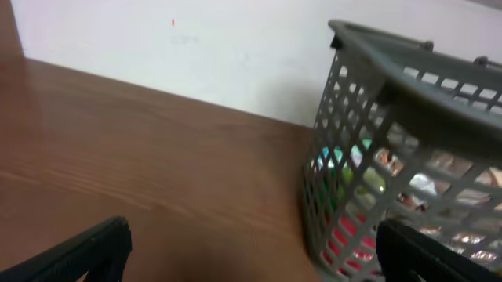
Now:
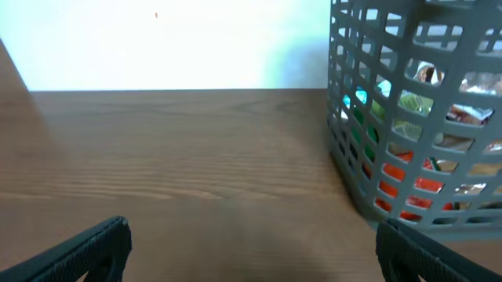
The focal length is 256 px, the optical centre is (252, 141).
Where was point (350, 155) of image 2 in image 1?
[312, 207]
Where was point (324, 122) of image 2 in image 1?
[299, 165]
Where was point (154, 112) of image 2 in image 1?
[148, 114]
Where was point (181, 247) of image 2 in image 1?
[152, 257]
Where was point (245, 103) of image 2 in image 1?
[233, 125]
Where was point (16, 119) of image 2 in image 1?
[7, 87]
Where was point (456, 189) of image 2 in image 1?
hidden
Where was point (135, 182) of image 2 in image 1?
[119, 184]
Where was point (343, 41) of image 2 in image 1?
[329, 115]
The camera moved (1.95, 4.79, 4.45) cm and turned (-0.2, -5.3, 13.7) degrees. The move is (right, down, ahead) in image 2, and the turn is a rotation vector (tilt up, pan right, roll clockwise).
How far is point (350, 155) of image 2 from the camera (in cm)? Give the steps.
Same point in image 1: (312, 207)
Lens distortion: small
Corrected for the turn = (312, 207) rotated by (0.2, 5.3, -13.7) degrees = (352, 189)
Parallax in y = 189 - 155 = 34 px
Pixels from centre = 189 - 141 = 48 px
Depth = (focal length * move down - pixels from centre * move ahead) / parallax = (256 * 4.79 - 48 * 4.45) / 34 = (1226.24 - 213.6) / 34 = 1012.64 / 34 = 29.8 cm
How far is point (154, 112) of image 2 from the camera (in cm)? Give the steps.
Same point in image 1: (148, 114)
Lens distortion: small
Corrected for the turn = (148, 114) rotated by (0.2, 5.3, -13.7) degrees = (171, 136)
Parallax in y = 136 - 112 = 24 px
Pixels from centre = 136 - 141 = -5 px
Depth = (focal length * move down - pixels from centre * move ahead) / parallax = (256 * 4.79 - (-5) * 4.45) / 24 = (1226.24 - (-22.25)) / 24 = 1248.49 / 24 = 52.0 cm
